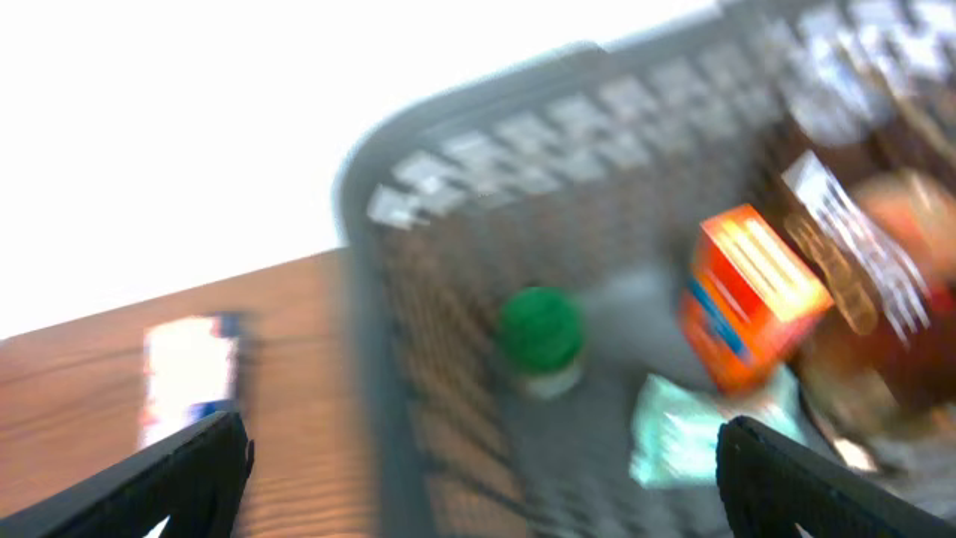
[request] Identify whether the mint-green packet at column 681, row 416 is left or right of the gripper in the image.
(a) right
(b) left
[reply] a
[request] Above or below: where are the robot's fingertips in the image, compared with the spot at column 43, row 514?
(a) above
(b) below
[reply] a
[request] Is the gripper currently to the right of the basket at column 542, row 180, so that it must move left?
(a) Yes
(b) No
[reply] b
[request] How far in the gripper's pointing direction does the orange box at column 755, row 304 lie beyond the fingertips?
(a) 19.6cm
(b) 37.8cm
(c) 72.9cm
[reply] a
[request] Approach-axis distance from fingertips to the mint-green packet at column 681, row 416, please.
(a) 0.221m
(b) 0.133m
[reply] a
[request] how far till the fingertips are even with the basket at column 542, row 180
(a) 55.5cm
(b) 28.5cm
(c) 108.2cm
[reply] b
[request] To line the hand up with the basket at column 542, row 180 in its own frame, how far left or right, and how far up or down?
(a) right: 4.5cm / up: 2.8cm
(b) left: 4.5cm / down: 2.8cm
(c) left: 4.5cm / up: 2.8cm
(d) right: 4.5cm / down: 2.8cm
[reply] d
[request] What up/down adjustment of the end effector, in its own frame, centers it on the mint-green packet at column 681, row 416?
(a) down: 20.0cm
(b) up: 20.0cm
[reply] a
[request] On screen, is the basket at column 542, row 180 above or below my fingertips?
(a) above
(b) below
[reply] a
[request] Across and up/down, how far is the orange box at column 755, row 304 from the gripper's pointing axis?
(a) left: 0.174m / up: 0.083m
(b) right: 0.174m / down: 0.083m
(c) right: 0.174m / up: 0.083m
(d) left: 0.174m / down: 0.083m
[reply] b
